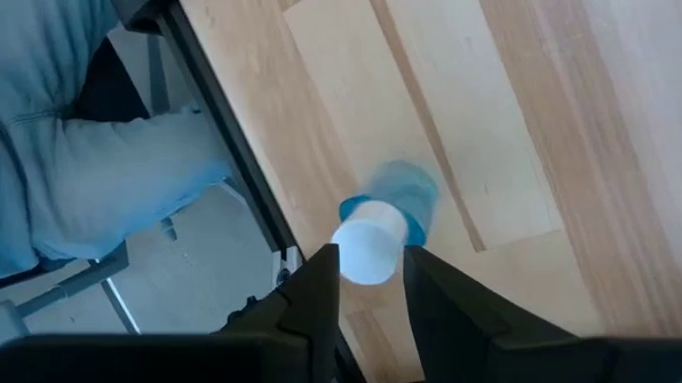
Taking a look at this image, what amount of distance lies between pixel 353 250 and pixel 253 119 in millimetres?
126

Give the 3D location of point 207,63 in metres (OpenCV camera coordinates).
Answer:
(-0.078, -0.075, 0.215)

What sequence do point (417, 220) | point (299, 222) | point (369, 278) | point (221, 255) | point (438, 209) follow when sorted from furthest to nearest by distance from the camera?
1. point (221, 255)
2. point (299, 222)
3. point (438, 209)
4. point (417, 220)
5. point (369, 278)

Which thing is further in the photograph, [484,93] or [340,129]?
[340,129]

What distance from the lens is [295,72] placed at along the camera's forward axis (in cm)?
20.0

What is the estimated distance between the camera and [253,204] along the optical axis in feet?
0.759

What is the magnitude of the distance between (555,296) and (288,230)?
151mm

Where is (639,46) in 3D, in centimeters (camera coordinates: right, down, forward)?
(12.0, -5.8, 15.0)

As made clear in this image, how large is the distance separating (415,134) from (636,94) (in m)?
0.092

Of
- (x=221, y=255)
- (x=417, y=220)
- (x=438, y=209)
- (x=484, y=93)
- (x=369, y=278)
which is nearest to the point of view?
(x=369, y=278)

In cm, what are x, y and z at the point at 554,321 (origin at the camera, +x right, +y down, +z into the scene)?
(11.1, 6.8, 19.2)

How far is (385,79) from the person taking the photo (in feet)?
0.610

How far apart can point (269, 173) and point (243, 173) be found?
17 millimetres

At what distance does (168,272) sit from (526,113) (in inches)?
45.07

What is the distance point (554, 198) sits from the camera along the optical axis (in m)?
0.176

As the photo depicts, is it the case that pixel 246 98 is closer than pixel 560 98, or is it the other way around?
pixel 560 98

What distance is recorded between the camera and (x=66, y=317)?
1351mm

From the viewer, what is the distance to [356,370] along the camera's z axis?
240mm

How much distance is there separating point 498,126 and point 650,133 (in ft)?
0.196

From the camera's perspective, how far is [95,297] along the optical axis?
1.264 m

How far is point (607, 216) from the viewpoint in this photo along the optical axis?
0.562 feet

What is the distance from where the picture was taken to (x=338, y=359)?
0.787ft

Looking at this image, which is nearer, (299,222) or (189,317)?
(299,222)
